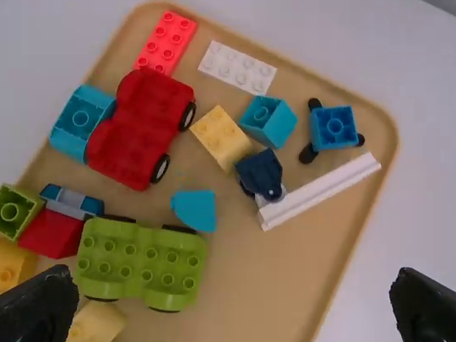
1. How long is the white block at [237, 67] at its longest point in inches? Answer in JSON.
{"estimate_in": 2.6}
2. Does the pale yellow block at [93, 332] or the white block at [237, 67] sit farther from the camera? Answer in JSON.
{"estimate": "white block"}
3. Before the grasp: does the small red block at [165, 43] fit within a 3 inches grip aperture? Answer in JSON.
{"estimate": true}
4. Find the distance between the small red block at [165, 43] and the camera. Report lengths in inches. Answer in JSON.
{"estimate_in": 11.7}
